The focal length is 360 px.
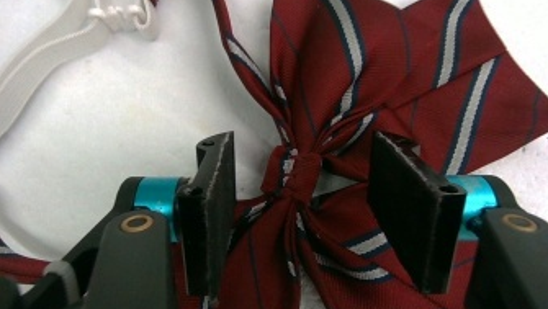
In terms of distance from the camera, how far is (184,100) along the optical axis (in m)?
0.122

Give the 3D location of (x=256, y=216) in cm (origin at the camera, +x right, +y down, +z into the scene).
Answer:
(-0.5, 1.8, 10.2)

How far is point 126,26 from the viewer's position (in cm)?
12.4

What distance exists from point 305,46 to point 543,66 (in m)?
0.091

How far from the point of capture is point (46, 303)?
0.184 feet

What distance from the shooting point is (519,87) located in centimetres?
12.2

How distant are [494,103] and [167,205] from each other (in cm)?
11.2

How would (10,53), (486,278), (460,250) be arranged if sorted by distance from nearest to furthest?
(486,278)
(460,250)
(10,53)

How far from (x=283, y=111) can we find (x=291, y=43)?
0.024 metres

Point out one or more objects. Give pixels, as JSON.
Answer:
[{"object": "striped bow tie", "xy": [377, 56]}]

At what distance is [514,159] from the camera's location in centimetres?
12.6

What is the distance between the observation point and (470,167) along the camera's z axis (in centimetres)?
12.2

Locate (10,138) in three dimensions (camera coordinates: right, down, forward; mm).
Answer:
(-89, -6, 118)

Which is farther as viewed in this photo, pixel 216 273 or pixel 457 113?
pixel 457 113

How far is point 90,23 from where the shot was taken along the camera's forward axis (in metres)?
0.124

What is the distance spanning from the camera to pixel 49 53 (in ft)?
0.399

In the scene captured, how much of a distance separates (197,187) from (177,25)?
0.261ft

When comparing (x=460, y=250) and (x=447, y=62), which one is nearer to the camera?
(x=460, y=250)
